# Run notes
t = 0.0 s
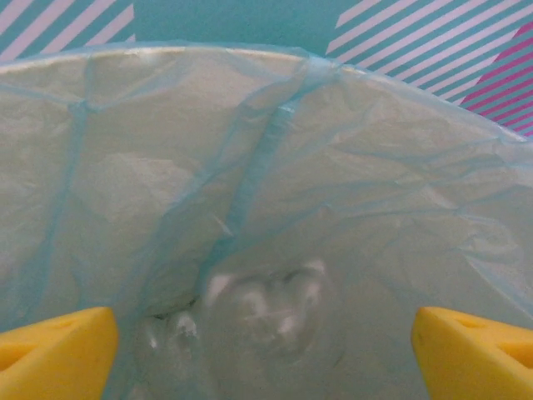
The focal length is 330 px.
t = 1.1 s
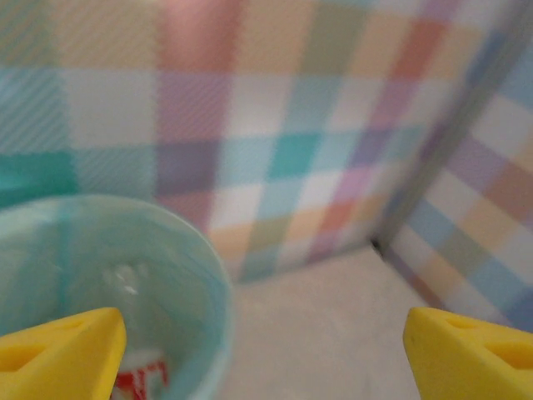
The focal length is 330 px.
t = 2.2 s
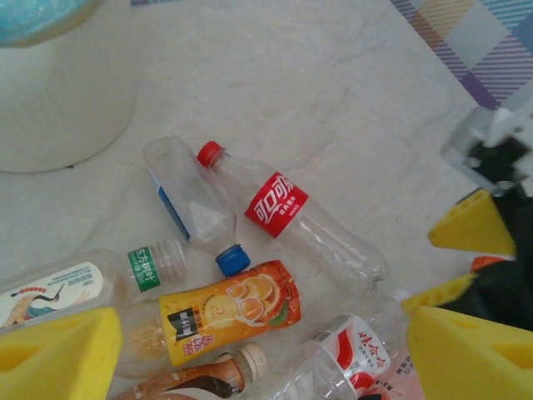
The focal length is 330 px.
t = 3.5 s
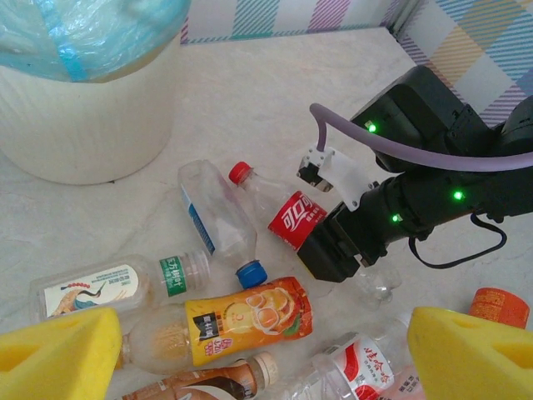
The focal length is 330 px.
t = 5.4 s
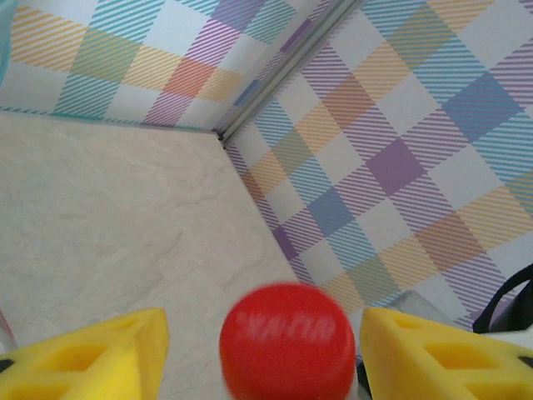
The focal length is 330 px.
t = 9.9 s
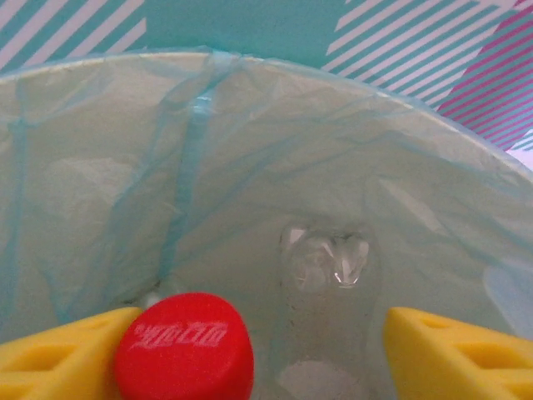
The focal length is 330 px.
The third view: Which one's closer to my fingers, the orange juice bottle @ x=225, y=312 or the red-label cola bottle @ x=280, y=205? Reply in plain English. I'd say the orange juice bottle.
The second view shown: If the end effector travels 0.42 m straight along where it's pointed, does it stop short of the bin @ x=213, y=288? no
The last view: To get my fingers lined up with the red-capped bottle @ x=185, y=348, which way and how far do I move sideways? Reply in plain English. 0.017 m to the left, more or less.
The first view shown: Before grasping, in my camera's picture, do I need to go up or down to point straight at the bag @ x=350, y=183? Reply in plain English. Move up in the image.
